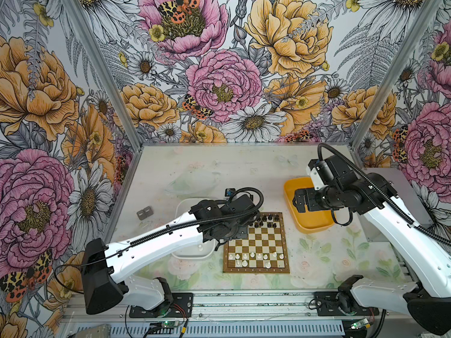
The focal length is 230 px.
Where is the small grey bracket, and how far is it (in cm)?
(147, 211), 96.2 cm
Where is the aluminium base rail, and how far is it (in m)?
(209, 305), 0.766 m
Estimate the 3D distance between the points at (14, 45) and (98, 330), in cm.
81.8
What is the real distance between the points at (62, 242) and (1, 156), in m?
0.330
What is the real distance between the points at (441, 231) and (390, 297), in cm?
41.3
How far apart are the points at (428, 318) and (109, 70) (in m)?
1.254
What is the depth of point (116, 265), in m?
0.407
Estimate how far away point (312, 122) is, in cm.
119.3
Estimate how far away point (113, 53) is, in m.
0.917
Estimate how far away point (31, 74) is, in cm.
62.9
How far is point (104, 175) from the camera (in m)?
0.976
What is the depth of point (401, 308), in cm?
50.4
